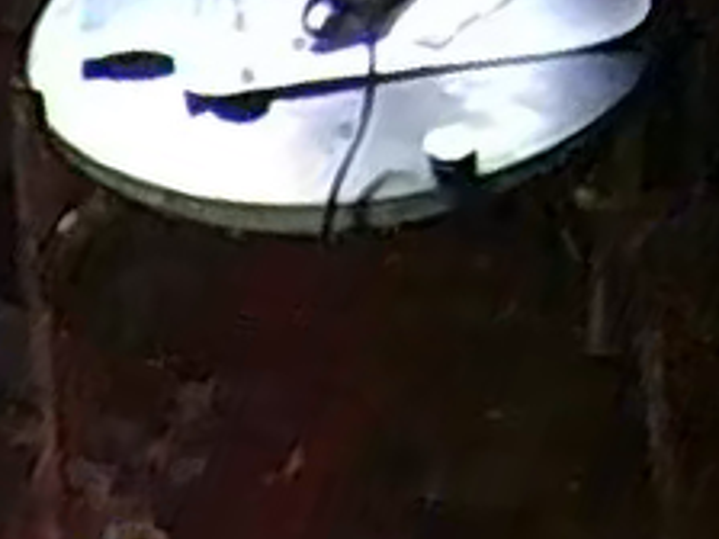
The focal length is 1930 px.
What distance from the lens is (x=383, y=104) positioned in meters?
1.095

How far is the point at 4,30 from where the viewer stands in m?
1.621

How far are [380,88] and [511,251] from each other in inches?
4.70

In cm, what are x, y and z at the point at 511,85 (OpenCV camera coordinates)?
(8.5, -10.5, 110.2)

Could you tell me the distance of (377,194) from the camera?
105.0 cm

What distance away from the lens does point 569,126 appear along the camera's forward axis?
1.073 metres

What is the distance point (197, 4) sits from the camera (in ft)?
3.914

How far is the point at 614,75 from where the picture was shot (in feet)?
3.648

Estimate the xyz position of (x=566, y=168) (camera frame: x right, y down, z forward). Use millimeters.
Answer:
(111, -55, 1054)

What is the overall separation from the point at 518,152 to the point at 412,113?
0.067 metres

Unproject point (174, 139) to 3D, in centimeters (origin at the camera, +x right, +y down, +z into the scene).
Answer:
(-10.6, -7.4, 109.9)

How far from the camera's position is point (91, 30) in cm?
116.3

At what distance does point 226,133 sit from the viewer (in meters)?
1.102

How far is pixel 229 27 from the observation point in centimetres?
117.3
